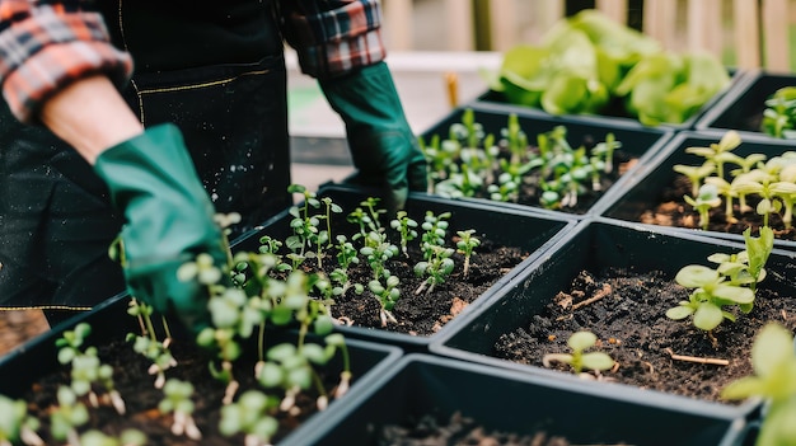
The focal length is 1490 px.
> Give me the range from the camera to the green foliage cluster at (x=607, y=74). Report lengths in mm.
About 2344 mm.
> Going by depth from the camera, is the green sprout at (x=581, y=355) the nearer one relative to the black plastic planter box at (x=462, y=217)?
yes
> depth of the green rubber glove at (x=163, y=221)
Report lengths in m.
Its depth is about 1.398 m.
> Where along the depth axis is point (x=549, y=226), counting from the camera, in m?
About 1.778 m from the camera.
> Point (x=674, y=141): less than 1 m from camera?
no
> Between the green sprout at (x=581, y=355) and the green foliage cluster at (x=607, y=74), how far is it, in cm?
Straight line: 93.5 cm.
